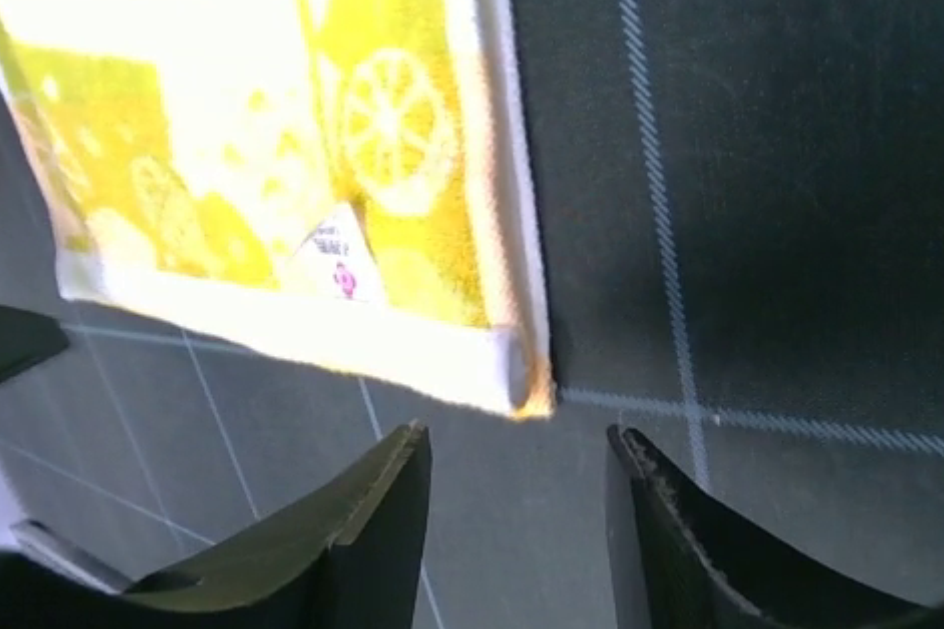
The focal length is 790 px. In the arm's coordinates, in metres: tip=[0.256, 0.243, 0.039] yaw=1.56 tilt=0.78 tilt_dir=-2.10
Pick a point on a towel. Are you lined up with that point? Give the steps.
Towel: at (255, 67)
Where the gripper would land if lowered vertically: (605, 384)
Error right in the picture ≈ -0.101 m
Error up in the picture ≈ 0.056 m
Picture right, in the arm's axes = (cos(yaw), sin(yaw)) = (cos(1.56), sin(1.56)) = (0.011, 1.000)
Picture up, in the arm's axes = (-sin(yaw), cos(yaw)) = (-1.000, 0.011)
Move = error right × picture right + error up × picture up = -0.101 × (0.011, 1.000) + 0.056 × (-1.000, 0.011) = (-0.057, -0.100) m
Goal = tip + move = (0.256, 0.243) + (-0.057, -0.100) = (0.199, 0.143) m
Length of the move = √((-0.057)² + (-0.100)²) = 0.115 m
Lined up (within 0.02 m)? 0.115 ≥ 0.02, so no
